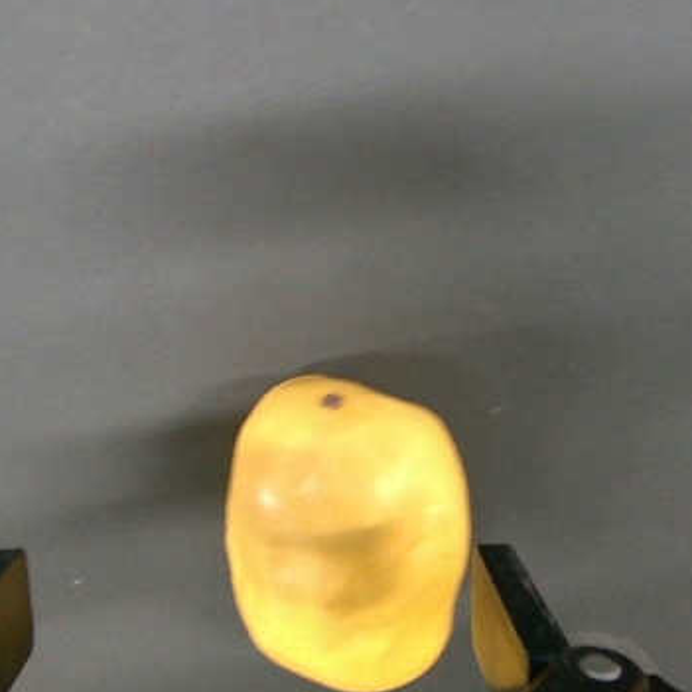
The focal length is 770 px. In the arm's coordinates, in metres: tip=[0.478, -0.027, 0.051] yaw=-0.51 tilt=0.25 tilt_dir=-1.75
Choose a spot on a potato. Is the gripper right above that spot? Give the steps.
Potato: pixel (346, 533)
Where the gripper would land: (252, 574)
Error right in the image: about 0.021 m
Error up in the image: about 0.014 m
Image right, in the arm's axes = (cos(yaw), sin(yaw)) = (cos(-0.51), sin(-0.51)) = (0.873, -0.488)
Image up, in the arm's axes = (-sin(yaw), cos(yaw)) = (0.488, 0.873)
Move = error right * image right + error up * image up = 0.021 * (0.873, -0.488) + 0.014 * (0.488, 0.873) = (0.025, 0.002) m
Goal = tip + move = (0.478, -0.027) + (0.025, 0.002) = (0.503, -0.025) m
Distance to move = sqrt(0.025^2 + 0.002^2) = 0.025 m
Lined up (within 0.02 m)? 0.025 >= 0.02, so no
